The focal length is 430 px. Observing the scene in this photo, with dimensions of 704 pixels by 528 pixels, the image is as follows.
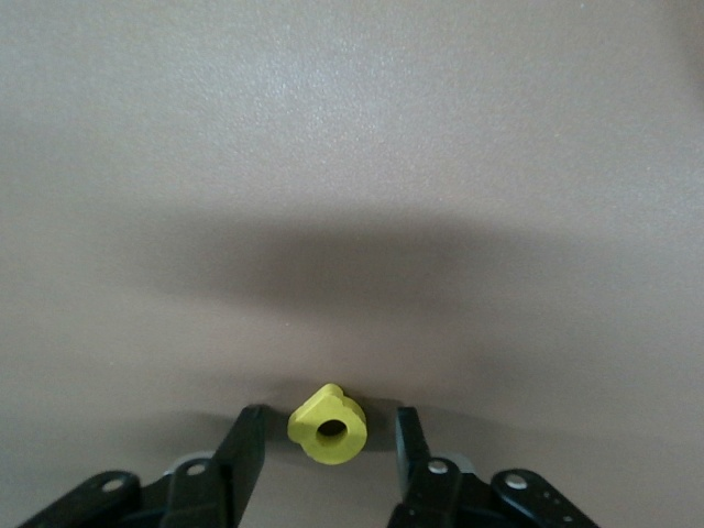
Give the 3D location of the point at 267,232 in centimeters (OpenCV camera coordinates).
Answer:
(-2.9, -1.2, 14.2)

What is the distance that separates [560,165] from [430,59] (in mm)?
54

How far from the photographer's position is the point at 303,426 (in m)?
0.151

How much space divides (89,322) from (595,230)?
0.177 meters

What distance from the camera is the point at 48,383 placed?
0.152m

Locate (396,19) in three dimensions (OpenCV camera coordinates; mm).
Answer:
(13, -76, 129)

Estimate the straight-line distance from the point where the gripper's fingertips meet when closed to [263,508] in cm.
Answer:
4.0

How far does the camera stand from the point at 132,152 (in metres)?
0.136

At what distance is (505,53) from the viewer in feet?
0.431

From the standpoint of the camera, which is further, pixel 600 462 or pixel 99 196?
pixel 600 462

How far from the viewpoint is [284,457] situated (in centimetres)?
16.0

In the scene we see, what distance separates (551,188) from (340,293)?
0.258 ft

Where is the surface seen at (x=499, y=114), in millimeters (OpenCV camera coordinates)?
(46, -49, 135)

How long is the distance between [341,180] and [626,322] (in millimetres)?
113

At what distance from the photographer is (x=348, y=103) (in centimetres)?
13.4

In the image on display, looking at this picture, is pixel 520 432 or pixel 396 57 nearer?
pixel 396 57

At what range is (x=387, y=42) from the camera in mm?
130

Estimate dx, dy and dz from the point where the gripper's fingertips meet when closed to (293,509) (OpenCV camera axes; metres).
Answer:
(-0.014, 0.032, 0.001)

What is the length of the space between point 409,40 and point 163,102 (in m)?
0.079

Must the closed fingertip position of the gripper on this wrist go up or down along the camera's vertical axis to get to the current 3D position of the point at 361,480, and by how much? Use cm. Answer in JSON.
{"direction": "down", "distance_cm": 1.9}

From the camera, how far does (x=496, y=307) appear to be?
0.488ft

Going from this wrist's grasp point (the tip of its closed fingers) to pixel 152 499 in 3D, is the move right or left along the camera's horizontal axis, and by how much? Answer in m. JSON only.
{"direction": "left", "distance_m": 0.042}

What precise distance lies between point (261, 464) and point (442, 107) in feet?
0.464

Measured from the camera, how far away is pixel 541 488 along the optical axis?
104 mm
